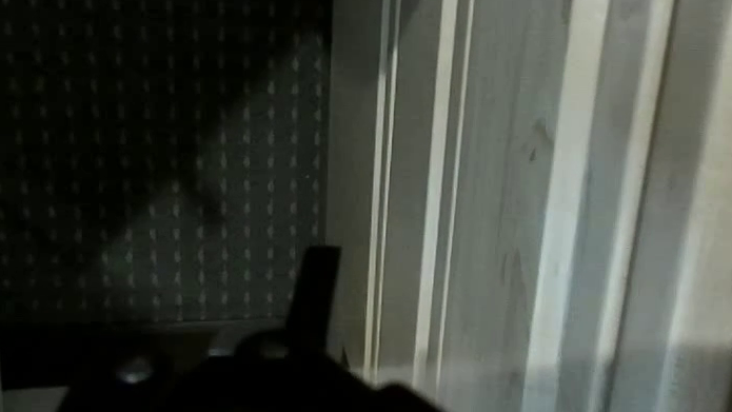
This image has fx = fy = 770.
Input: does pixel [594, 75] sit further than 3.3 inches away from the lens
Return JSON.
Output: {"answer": true}
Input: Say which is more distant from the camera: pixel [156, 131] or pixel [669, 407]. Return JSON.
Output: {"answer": "pixel [156, 131]"}
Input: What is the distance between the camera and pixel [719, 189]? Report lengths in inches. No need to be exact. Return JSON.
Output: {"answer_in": 6}
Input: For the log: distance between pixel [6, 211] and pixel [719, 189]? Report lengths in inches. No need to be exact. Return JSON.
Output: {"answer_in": 32}
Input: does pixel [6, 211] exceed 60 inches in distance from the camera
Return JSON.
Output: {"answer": false}
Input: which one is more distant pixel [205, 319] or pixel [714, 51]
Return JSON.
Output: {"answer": "pixel [205, 319]"}
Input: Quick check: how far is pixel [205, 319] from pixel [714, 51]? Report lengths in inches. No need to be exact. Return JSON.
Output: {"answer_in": 33}
